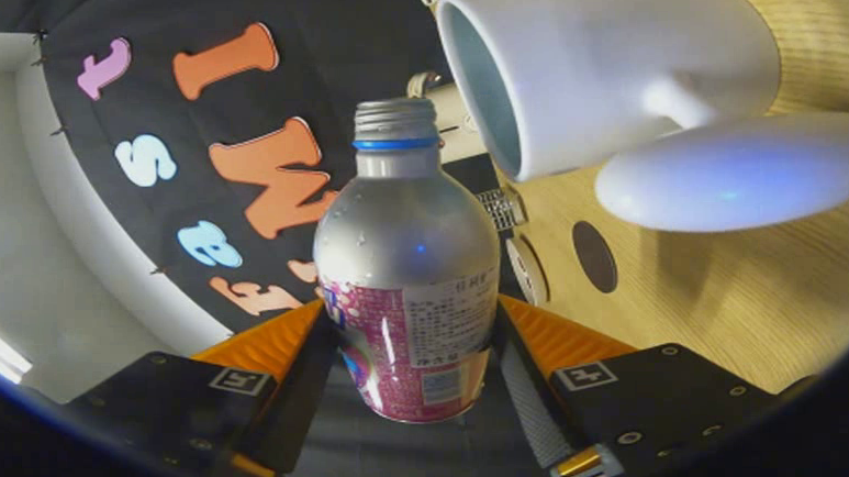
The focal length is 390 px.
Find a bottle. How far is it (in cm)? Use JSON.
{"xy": [408, 235], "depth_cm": 9.9}
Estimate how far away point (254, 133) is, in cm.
69.1
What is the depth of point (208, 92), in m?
0.65
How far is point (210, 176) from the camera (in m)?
0.74
